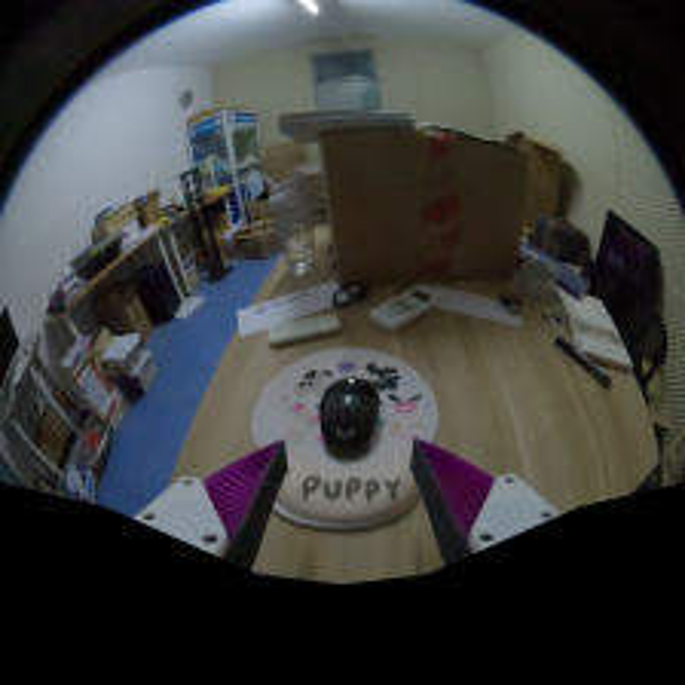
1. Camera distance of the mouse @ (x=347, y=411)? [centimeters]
28.0
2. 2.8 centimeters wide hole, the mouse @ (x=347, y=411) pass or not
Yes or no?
no
